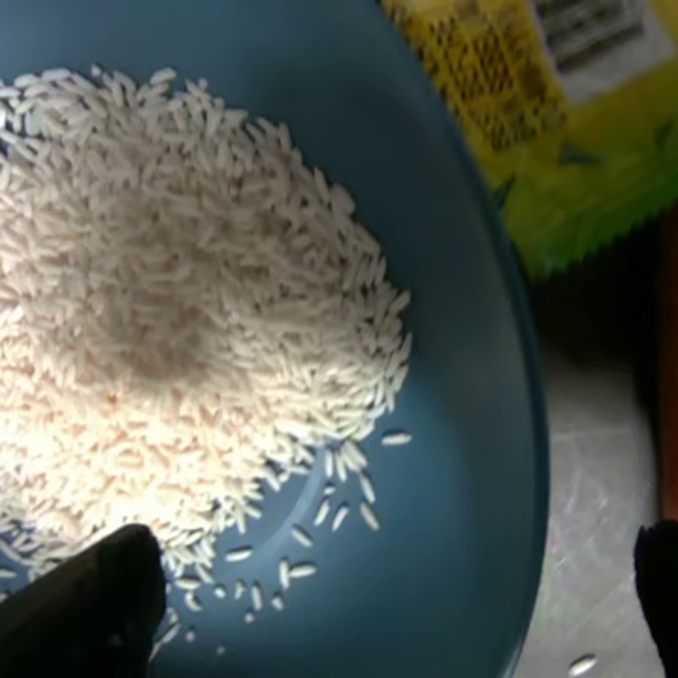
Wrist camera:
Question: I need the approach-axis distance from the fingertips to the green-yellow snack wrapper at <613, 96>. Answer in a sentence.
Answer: Ignoring sideways offset, the green-yellow snack wrapper at <613, 96> is ahead of the fingertips along the gripper's pointing direction by 0.021 meters.

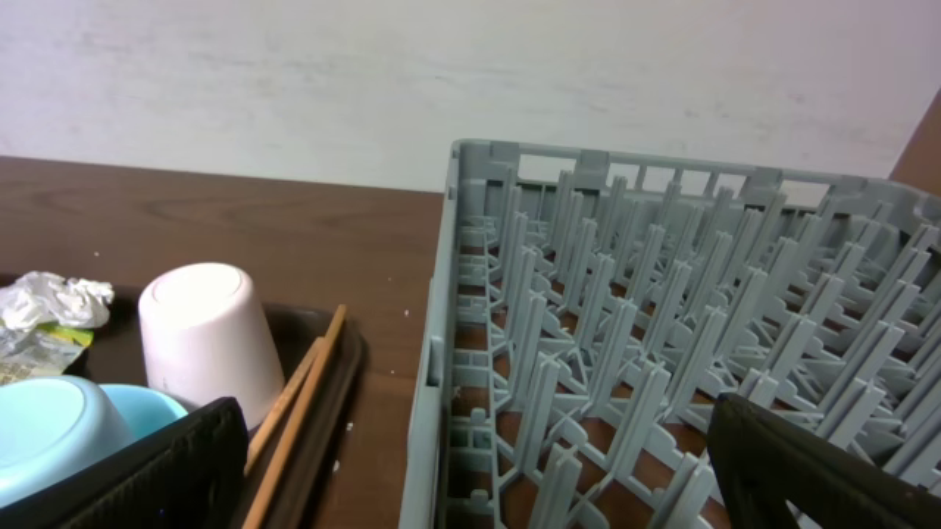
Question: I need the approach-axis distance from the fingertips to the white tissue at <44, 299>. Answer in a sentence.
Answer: Ignoring sideways offset, the white tissue at <44, 299> is ahead of the fingertips along the gripper's pointing direction by 0.194 meters.

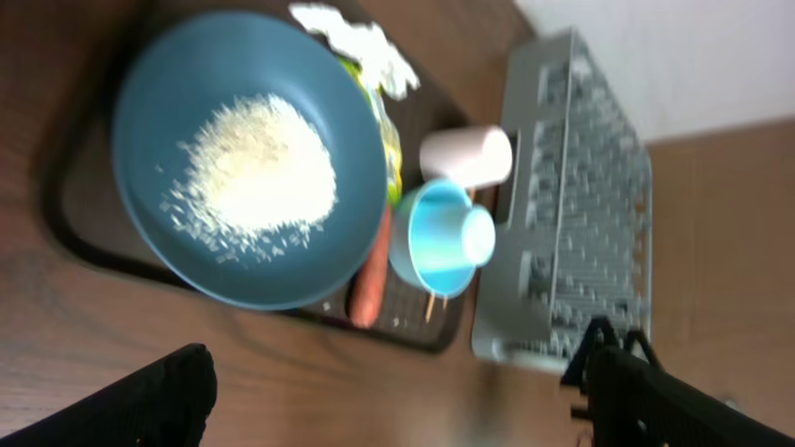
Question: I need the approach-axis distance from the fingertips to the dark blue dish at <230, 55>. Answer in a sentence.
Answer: Ignoring sideways offset, the dark blue dish at <230, 55> is ahead of the fingertips along the gripper's pointing direction by 0.249 meters.

